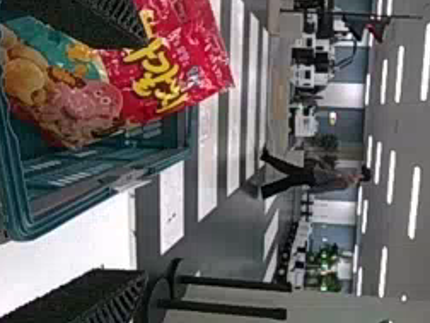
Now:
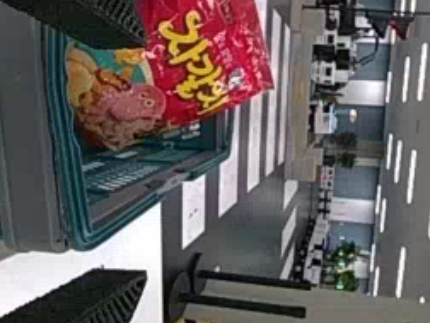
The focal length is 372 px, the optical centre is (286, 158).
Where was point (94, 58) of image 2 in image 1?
[45, 56]
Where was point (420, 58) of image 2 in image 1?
[397, 61]
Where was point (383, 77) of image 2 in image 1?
[361, 80]
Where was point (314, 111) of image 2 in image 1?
[294, 114]
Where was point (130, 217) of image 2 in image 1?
[77, 211]
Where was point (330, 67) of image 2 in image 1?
[309, 70]
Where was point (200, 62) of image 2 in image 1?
[156, 60]
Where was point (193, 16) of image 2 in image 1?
[146, 14]
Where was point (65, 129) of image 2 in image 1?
[0, 120]
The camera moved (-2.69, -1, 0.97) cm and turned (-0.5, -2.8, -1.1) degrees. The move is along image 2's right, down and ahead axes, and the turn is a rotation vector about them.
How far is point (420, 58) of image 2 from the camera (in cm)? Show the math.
Match in image 1: (397, 61)
Lens distortion: small
With the camera's turn undone = (397, 61) rotated by (0.5, 2.8, 1.1) degrees = (419, 58)
Disparity in x = 419 - 420 = -1 px, too small to triangulate
Estimated depth ~ 850.5 cm
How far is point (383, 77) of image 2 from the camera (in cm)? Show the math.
Match in image 1: (361, 80)
Lens distortion: small
With the camera's turn undone = (361, 80) rotated by (0.5, 2.8, 1.1) degrees = (382, 77)
Disparity in x = 382 - 383 = -1 px, too small to triangulate
Estimated depth ~ 1343.4 cm
